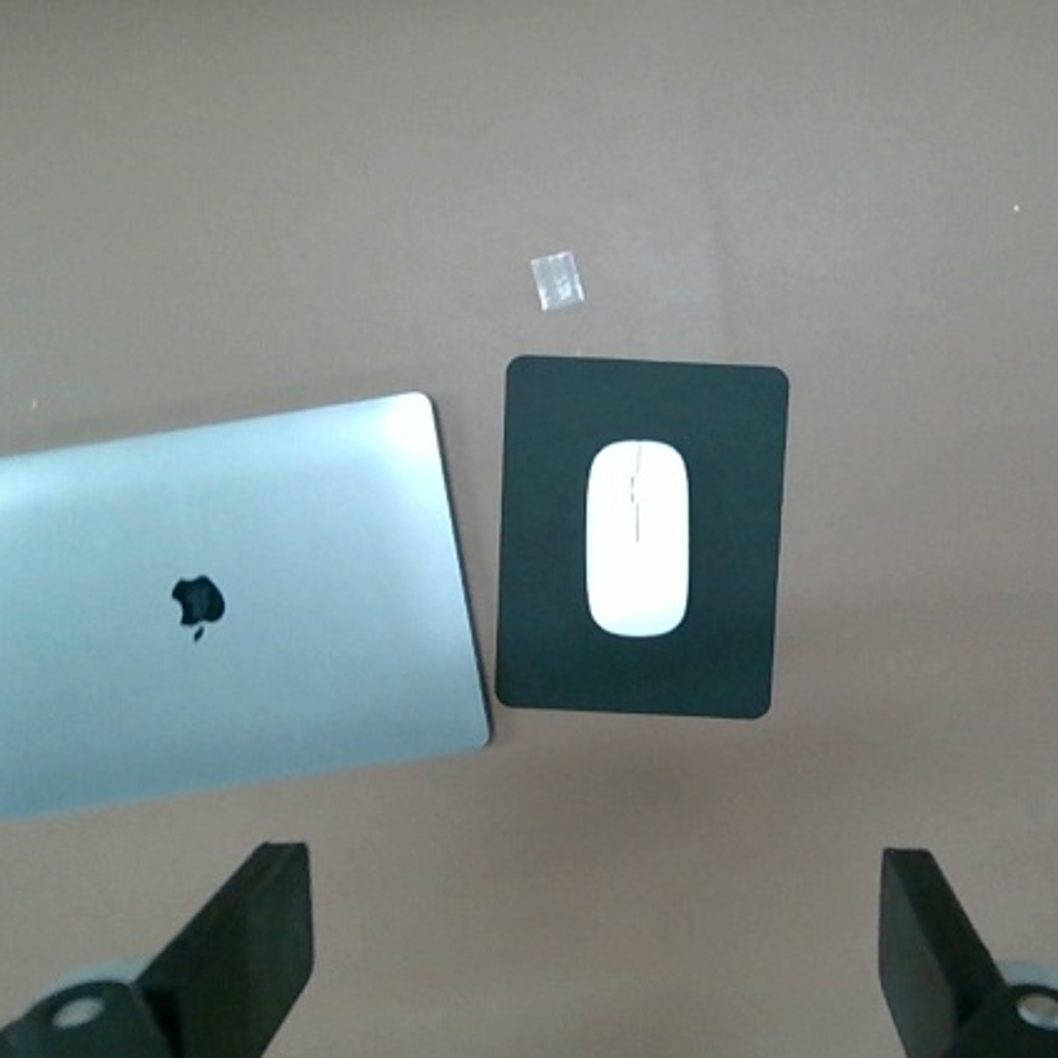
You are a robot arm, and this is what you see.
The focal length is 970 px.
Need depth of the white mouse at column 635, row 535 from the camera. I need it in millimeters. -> 562 mm
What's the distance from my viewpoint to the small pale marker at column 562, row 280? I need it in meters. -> 0.550 m
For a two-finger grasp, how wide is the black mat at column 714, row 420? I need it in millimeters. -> 161 mm
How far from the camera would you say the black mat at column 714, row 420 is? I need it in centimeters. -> 55.7 cm
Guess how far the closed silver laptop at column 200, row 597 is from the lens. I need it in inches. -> 22.0 in
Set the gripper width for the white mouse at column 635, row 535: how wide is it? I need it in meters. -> 0.058 m
